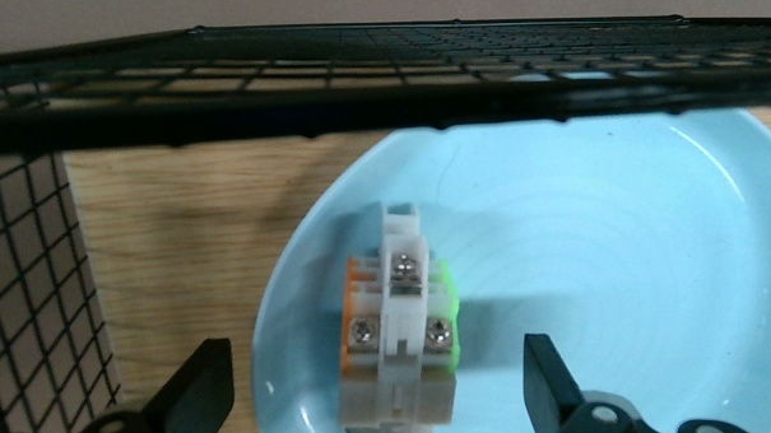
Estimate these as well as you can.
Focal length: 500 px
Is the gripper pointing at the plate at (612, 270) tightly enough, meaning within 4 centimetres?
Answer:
no
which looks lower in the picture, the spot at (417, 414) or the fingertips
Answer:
the spot at (417, 414)
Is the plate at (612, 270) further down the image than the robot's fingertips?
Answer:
no
